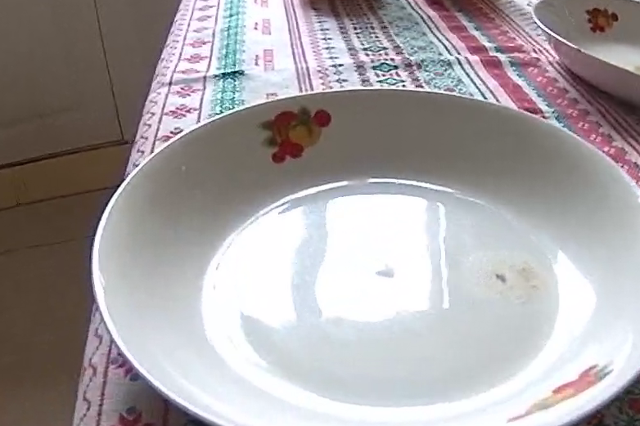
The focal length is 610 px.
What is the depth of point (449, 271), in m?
0.205
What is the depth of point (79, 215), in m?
1.188
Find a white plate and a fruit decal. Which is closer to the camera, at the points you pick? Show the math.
White plate: pixel (449, 280), depth ≈ 20.2 cm
Fruit decal: pixel (295, 129), depth ≈ 24.4 cm
Compare the depths: 20.2 < 24.4
Closer to the camera: white plate
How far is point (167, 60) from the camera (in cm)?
36.5
